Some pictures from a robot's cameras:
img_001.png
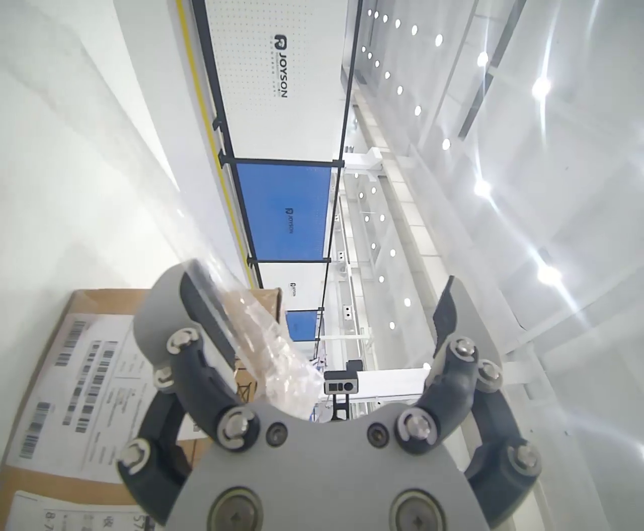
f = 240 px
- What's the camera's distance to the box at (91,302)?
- about 0.18 m
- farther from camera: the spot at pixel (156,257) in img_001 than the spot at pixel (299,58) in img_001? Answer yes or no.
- no
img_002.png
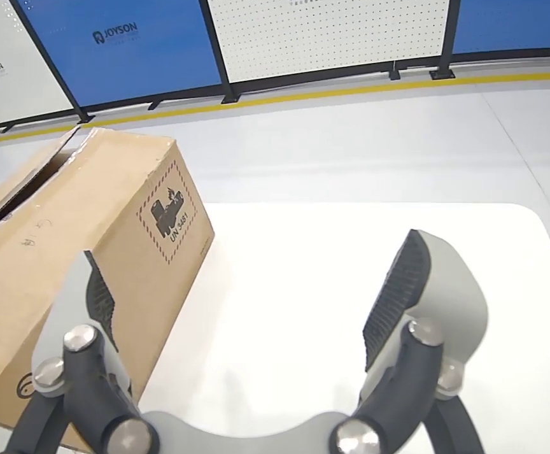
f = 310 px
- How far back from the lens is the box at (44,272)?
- about 0.24 m
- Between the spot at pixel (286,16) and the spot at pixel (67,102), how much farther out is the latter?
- about 0.63 m
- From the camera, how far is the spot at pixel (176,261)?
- about 0.37 m
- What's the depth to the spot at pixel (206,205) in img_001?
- about 1.99 m
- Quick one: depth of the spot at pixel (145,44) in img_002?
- about 2.23 m
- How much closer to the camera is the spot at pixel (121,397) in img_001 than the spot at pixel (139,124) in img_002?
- 2.29 m
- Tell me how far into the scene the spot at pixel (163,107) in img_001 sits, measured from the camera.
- about 1.34 m
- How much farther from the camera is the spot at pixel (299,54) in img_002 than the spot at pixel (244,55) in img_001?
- 0.47 m
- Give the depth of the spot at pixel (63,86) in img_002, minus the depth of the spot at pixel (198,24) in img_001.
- 0.98 m
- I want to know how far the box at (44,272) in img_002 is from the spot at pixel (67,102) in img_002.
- about 3.15 m
